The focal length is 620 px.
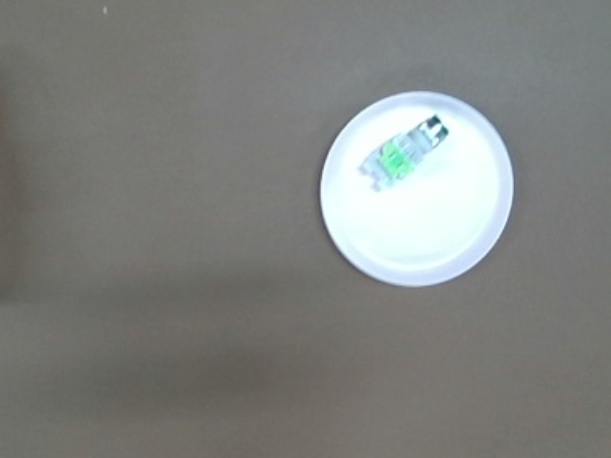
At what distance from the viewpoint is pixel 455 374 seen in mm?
631

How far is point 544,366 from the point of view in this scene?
0.63 metres

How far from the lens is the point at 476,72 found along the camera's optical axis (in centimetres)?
60.2

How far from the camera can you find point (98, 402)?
2.109ft

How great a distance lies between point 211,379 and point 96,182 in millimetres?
232

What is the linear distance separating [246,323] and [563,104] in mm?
380

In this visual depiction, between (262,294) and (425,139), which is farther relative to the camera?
(262,294)

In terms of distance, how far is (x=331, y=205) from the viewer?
1.989 ft

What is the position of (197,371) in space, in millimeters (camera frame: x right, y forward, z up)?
(-113, 637, -149)

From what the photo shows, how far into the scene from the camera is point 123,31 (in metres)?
0.61

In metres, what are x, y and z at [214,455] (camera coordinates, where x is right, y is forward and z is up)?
(-0.097, 0.646, -0.243)

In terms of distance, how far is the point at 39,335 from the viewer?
63.8cm

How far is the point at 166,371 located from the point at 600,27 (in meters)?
0.55

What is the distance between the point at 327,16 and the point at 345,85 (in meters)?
0.07

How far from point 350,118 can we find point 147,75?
0.660ft

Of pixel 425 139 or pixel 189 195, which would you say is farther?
pixel 189 195

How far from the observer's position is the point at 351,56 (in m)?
0.60

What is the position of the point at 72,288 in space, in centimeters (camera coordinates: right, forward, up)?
(-24.0, 63.2, -6.1)

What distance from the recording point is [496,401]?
632mm

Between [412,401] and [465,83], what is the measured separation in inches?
12.74
